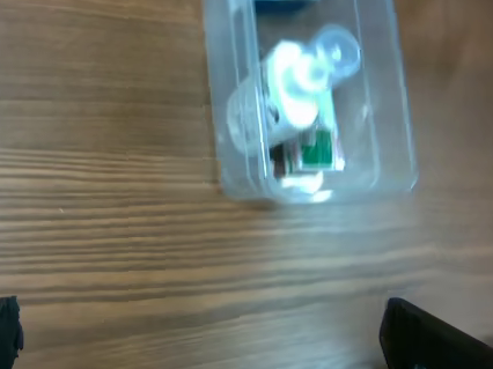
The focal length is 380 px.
Q1. Give the along-axis distance from the fingertip plane to the container seen at <362, 103>. A rough figure will do.
A1. 10 inches.

Q2. how far sideways is the container seen at <362, 103> from the tool tip
A rough figure will do.
A2. Right 6 inches.

